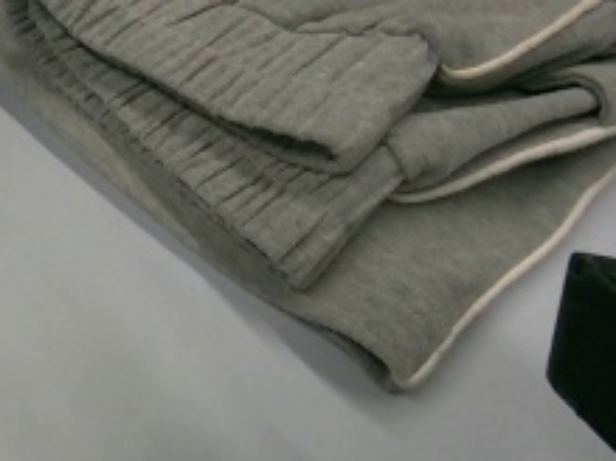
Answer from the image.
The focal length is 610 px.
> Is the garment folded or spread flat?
Folded, in layers.
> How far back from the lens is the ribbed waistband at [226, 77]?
approximately 17.0 cm
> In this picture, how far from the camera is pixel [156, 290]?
approximately 16.7 cm
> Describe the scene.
A grey garment with gathered, ribbed bands and pale piping lies on a plain, light-coloured surface. Part of a dark object, probably the gripper, shows at the right edge.
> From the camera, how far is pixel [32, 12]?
approximately 19.3 cm
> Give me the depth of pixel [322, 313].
approximately 15.4 cm
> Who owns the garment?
The photo can't tell us that.
